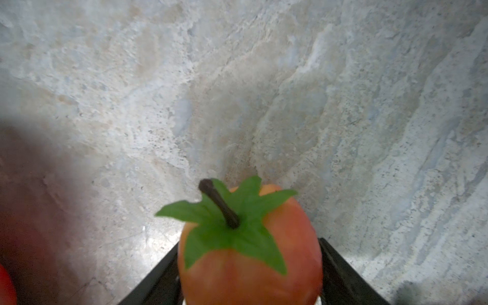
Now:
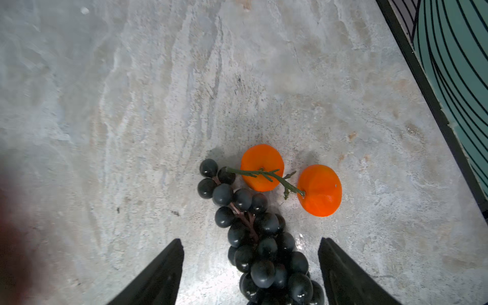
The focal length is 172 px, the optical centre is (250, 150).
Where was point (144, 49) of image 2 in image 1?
[378, 50]
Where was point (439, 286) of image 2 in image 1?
out of view
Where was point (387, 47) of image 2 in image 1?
out of view
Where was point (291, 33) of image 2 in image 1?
out of view
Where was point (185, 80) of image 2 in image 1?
[426, 148]
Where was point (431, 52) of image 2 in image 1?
out of view
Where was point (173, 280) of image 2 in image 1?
on the gripper
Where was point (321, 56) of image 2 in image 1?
out of view
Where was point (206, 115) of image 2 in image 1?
[432, 224]
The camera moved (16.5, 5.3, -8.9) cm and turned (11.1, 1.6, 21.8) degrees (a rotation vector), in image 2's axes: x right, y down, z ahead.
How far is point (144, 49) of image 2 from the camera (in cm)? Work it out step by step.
Same point in image 1: (378, 50)
Lens distortion: small, but non-square pixels can throw off triangulation
Depth: about 19.2 cm
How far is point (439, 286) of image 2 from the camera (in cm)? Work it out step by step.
Same point in image 1: out of view, so can't triangulate
Depth: about 17.9 cm
